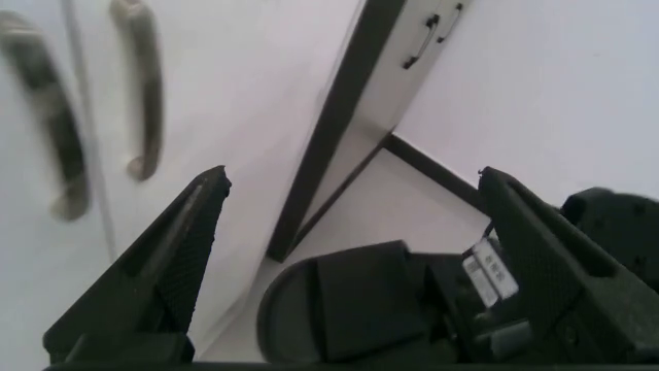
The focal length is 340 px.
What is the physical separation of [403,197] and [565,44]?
1.839 feet

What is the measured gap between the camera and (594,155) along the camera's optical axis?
0.88 meters

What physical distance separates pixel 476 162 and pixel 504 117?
6.14 inches

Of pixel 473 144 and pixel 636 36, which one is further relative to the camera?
pixel 473 144

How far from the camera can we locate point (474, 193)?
107.9 centimetres

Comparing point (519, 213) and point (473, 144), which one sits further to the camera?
point (473, 144)

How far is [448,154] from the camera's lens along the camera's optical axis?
3.427ft

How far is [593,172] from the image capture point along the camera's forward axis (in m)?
0.91

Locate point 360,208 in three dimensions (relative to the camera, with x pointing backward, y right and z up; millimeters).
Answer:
(-954, 92, -53)

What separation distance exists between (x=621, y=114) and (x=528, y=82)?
0.23 meters

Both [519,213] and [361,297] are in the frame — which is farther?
[361,297]

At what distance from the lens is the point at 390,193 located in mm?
1040

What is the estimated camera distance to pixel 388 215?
977 millimetres

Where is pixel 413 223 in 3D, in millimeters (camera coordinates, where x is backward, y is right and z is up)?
(-997, 253, -99)

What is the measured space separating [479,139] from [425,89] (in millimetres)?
218

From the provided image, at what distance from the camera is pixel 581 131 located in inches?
34.05

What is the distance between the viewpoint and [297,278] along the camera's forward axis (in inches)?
10.39
